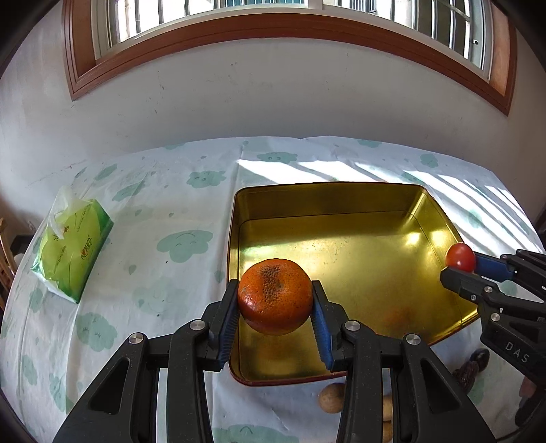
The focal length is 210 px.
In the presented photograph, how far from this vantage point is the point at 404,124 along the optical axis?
0.460 m

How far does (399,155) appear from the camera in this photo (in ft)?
1.190

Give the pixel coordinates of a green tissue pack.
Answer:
[72, 245]

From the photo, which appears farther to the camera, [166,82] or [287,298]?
[166,82]

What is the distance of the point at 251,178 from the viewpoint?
0.305 meters

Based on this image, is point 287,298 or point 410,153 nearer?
point 287,298

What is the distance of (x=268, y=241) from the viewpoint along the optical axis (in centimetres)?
22.7

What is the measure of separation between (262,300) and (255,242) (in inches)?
5.30

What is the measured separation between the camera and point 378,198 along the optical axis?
23.2 centimetres

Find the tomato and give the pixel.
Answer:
[460, 256]

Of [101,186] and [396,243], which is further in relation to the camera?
[101,186]

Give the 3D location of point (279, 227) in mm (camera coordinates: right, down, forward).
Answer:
(6, -3, 239)

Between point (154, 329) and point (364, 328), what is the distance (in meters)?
0.182

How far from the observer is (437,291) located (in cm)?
17.5

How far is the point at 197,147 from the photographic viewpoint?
376 millimetres

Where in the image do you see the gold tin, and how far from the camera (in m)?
(341,201), 0.235 m

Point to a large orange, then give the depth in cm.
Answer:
(275, 295), 9.4 cm

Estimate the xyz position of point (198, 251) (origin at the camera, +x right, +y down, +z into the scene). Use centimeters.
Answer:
(-8.3, 2.3, 21.9)

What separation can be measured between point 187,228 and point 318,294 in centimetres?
19.4

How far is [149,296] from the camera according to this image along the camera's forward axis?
0.593 ft

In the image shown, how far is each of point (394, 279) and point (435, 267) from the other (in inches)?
2.63
